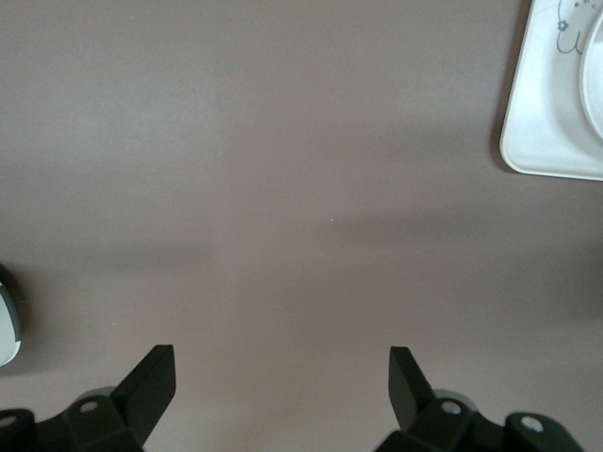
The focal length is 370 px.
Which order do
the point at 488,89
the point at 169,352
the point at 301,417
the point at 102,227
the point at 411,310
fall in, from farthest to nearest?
1. the point at 301,417
2. the point at 411,310
3. the point at 102,227
4. the point at 488,89
5. the point at 169,352

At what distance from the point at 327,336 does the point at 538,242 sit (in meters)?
0.268

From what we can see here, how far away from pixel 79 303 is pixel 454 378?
18.28 inches

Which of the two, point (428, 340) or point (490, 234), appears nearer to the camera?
point (490, 234)

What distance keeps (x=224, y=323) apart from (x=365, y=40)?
13.46 inches

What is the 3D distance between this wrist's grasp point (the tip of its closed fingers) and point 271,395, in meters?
0.332

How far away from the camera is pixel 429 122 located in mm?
378

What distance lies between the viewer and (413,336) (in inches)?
17.47

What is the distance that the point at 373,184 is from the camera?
393 mm

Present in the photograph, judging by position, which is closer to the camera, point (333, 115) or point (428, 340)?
point (333, 115)

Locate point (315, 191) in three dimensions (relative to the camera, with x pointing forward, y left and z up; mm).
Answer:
(393, -11, 41)

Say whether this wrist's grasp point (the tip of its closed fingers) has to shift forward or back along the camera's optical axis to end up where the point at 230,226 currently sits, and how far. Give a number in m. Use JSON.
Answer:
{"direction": "forward", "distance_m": 0.236}

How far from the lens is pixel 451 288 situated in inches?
16.87

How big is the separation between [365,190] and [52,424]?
1.104 ft

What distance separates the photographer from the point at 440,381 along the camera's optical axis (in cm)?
46.2

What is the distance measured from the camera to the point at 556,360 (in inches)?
18.07

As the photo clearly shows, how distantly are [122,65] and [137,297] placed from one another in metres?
0.248

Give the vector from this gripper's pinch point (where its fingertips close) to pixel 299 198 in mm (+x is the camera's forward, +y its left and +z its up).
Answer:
(230, -5, 97)

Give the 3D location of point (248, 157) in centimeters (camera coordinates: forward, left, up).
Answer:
(38.1, 5.9, 7.6)

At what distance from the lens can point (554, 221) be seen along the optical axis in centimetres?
41.1

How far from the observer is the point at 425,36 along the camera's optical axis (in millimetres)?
356

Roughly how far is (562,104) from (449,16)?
147 mm

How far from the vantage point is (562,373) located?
464 millimetres

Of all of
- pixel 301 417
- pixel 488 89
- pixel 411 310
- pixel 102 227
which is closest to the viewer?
pixel 488 89

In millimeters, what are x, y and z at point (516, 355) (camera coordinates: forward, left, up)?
(455, -267, -158)

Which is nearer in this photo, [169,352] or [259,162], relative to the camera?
[169,352]

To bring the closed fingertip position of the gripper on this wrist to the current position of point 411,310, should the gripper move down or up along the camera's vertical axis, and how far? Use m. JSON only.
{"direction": "down", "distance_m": 0.033}
